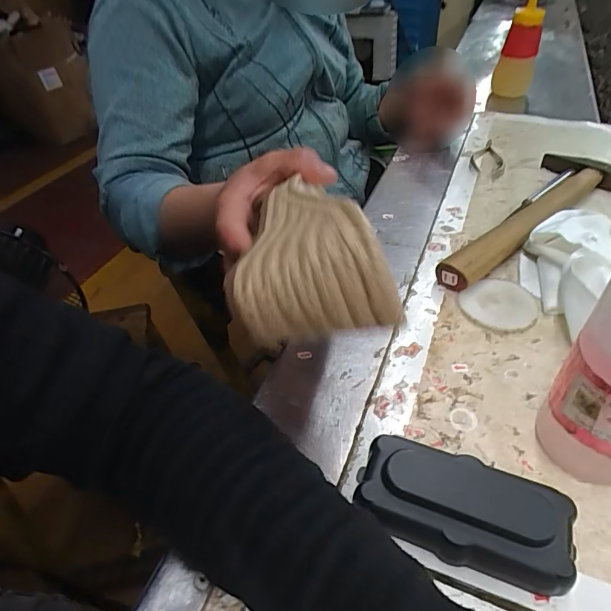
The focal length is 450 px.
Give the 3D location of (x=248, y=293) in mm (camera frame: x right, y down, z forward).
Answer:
(-23, -5, 178)

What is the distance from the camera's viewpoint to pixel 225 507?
0.198 m

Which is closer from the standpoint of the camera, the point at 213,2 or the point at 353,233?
the point at 353,233

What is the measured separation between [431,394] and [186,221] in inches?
9.98

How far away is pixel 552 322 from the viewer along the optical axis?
34.2 cm

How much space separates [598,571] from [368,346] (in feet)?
0.638

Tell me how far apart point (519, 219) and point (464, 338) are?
0.150 metres

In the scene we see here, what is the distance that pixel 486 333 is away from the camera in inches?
13.21

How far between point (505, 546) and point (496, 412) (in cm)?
9.1

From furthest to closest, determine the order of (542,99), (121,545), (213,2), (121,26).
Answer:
(121,545) → (542,99) → (213,2) → (121,26)

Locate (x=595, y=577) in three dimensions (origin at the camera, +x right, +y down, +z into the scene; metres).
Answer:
(0.143, 0.134, 0.220)

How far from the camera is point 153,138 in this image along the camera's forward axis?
50.4 cm

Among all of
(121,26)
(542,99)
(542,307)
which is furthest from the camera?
(542,99)

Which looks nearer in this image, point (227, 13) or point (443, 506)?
point (443, 506)

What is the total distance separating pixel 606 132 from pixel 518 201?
275 mm

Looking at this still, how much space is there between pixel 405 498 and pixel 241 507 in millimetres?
89

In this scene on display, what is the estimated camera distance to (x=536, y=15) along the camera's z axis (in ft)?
2.186

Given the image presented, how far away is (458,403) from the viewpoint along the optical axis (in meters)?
0.296

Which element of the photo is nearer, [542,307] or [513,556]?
[513,556]

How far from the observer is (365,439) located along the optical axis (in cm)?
28.0

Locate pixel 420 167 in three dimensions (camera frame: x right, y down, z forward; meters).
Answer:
(0.149, -0.180, 0.581)

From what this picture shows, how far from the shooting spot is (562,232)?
36.3 cm

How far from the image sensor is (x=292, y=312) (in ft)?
0.568
